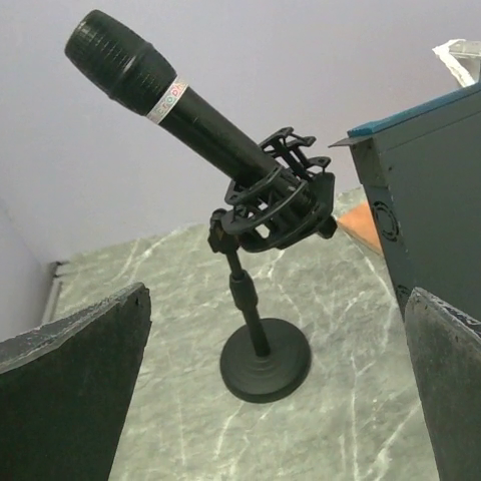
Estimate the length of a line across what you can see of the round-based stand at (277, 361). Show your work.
Physical size ≈ 10.6 cm
Endpoints: (221, 361), (311, 361)
Size in the image = 311 - 221 = 90 px
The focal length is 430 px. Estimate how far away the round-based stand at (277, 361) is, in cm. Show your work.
Depth = focal length × physical size / size in the image = 430 × 10.6 / 90 = 50.6 cm
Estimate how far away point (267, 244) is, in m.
0.327
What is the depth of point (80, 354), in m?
0.100
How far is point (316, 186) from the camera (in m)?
0.360
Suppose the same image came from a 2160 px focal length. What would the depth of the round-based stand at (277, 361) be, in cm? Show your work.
Depth = focal length × physical size / size in the image = 2160 × 10.6 / 90 = 254.4 cm
